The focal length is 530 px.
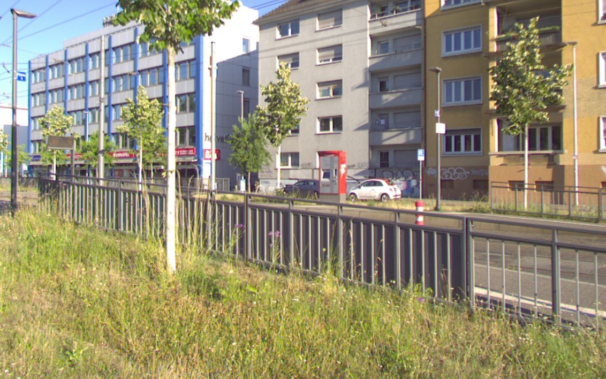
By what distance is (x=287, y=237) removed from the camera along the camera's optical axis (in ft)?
21.4

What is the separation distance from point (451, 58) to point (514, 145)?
7080mm

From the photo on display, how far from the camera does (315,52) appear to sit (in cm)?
4369

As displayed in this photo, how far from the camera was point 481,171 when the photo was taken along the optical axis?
36295 millimetres

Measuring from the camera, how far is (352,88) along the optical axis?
41.7 metres

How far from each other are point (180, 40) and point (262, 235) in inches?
101

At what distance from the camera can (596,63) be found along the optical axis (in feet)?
99.2

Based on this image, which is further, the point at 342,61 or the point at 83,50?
the point at 83,50

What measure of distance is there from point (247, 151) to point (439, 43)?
1621 centimetres

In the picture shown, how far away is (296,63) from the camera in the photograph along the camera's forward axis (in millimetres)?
45060

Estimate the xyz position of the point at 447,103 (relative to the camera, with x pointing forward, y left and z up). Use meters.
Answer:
(37.72, -9.81, 5.75)

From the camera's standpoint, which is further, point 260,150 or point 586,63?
point 260,150

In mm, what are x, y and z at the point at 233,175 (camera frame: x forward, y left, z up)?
(55653, 7306, 1368)

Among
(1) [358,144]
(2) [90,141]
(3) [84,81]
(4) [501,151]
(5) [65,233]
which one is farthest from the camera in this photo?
(3) [84,81]

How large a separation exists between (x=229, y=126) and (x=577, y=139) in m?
33.2

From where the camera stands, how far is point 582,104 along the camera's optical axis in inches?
1208

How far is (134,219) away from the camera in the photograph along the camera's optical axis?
842cm

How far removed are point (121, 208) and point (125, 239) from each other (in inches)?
25.0

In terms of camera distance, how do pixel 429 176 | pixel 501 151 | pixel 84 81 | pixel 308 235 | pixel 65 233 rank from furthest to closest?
pixel 84 81, pixel 429 176, pixel 501 151, pixel 65 233, pixel 308 235

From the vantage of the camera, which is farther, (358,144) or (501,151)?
(358,144)

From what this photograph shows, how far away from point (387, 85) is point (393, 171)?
770 cm

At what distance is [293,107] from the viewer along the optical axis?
23301 mm

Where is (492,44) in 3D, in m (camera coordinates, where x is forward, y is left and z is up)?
(33.23, -11.28, 8.51)
